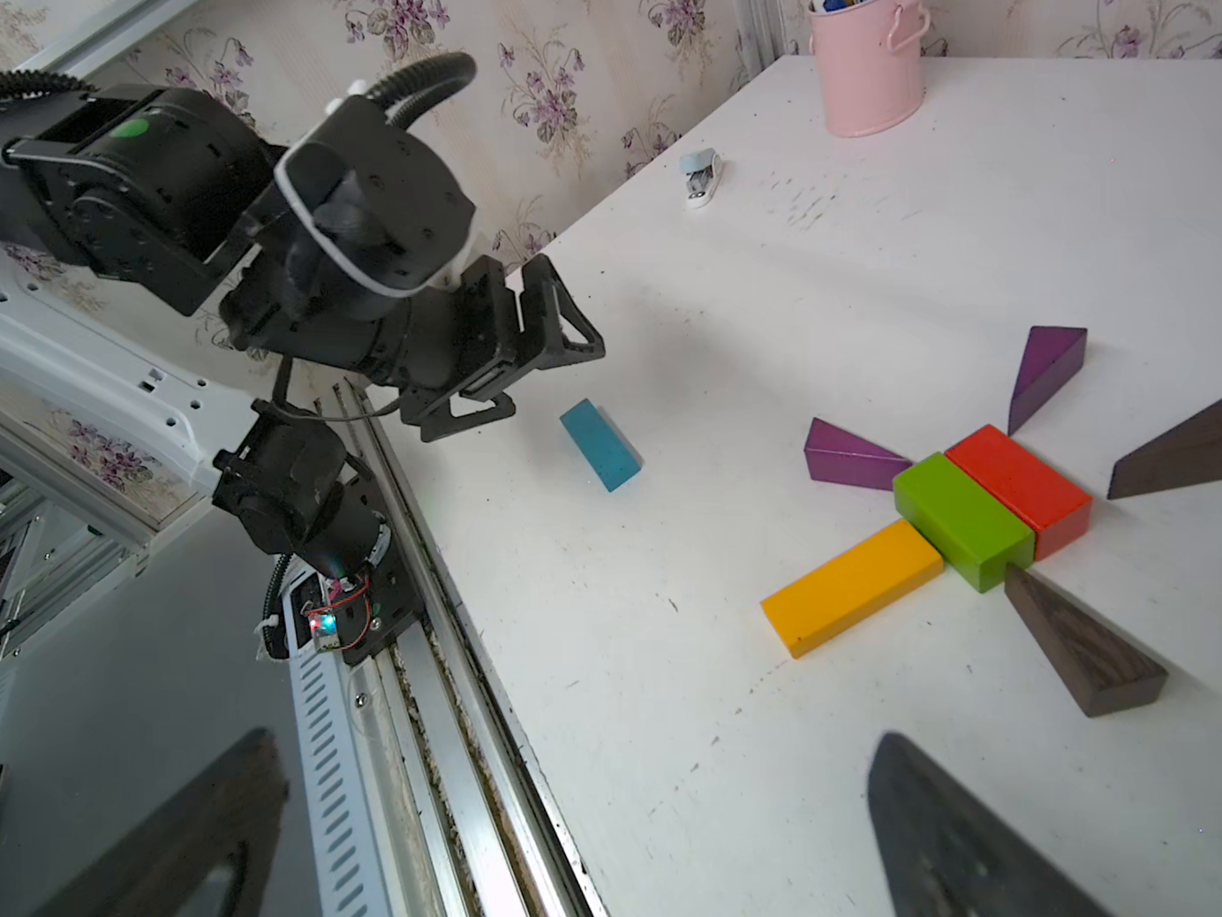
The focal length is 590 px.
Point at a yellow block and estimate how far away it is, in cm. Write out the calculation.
Pixel: (893, 561)
Edges: (777, 631), (927, 542)
Size in the image = √((927 − 777)² + (631 − 542)²) = 174 px
Physical size ≈ 9.1 cm
Distance from the camera = focal length × physical size ÷ size in the image = 590 × 9.1 ÷ 174 = 30.9 cm
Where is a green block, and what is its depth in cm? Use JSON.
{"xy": [952, 510], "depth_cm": 30.7}
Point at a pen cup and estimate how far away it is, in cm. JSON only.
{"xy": [863, 39], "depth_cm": 55.0}
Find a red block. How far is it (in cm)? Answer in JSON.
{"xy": [992, 458], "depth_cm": 31.4}
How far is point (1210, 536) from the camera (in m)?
0.277
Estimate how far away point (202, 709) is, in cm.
48.9
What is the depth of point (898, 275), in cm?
46.4
